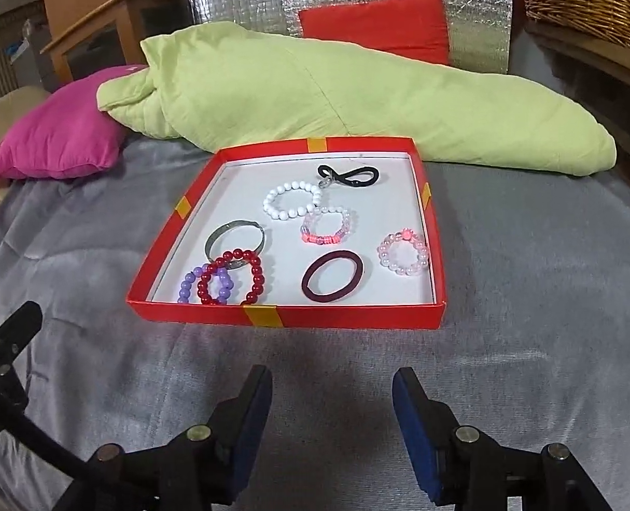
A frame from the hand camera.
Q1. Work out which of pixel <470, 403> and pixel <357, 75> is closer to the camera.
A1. pixel <470, 403>

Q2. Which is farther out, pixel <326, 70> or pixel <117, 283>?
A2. pixel <326, 70>

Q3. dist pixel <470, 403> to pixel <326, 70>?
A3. about 0.420 m

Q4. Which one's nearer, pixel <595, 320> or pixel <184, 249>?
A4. pixel <595, 320>

